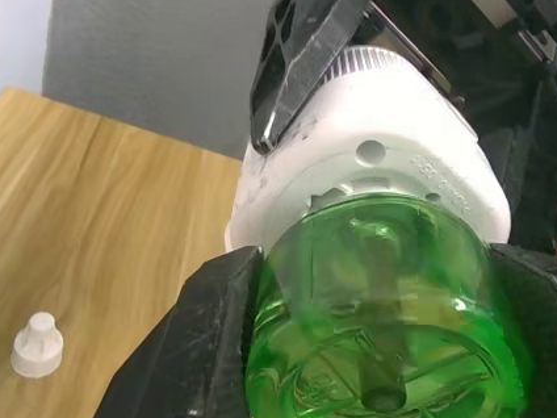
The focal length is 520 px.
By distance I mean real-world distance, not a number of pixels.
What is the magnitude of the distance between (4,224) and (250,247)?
13.74 inches

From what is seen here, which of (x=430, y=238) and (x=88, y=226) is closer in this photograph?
(x=430, y=238)

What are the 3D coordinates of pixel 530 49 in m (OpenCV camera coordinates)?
(0.072, -0.046, 0.143)

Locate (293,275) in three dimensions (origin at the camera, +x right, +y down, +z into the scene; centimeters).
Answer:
(0.3, 1.1, 8.4)

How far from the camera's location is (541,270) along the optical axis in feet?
0.252

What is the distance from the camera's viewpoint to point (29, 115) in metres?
0.483

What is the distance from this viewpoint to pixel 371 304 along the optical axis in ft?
0.237

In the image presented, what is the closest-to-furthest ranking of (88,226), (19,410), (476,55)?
(476,55)
(19,410)
(88,226)

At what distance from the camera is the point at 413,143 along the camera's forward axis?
9.5 cm

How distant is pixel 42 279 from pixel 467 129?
0.330 meters

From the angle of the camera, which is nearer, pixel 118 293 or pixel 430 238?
pixel 430 238

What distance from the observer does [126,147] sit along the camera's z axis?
496 millimetres

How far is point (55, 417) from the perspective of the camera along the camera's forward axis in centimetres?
30.3

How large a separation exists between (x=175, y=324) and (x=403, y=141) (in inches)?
2.03

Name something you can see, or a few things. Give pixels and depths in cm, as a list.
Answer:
- green liquid bottle (380, 326): 7.2 cm
- loose white cap (34, 345): 30.2 cm

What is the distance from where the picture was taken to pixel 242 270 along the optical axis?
8.6cm

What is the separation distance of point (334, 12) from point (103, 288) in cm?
31.5

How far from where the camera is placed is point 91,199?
435 mm
